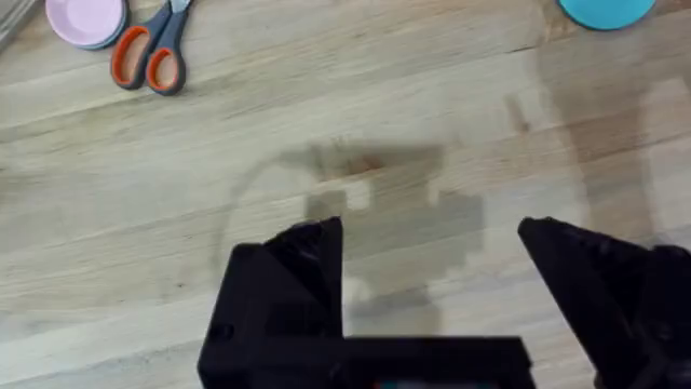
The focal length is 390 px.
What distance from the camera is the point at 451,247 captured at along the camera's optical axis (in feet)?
1.43

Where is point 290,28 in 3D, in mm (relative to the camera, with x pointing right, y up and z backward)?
(-56, 186, -431)

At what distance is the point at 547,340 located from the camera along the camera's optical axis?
0.44 meters

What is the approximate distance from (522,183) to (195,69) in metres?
0.38

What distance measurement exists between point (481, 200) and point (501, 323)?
139 millimetres

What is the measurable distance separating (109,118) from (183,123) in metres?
0.08

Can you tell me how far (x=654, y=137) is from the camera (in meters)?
0.43

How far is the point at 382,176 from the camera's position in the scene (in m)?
0.43

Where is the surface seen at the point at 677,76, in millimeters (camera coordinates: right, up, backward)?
(366, 133, -429)

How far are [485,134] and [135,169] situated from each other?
38.8 cm

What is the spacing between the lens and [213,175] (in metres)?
0.43

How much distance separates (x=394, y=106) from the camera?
43.2 cm

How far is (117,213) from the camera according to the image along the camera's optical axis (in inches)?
17.17

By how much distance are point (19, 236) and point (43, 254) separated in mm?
33

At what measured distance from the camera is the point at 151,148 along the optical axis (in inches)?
17.11

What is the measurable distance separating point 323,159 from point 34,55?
339 mm

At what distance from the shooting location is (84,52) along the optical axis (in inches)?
17.05

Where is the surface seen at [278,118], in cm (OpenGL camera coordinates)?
(-7.1, 8.8, -43.3)
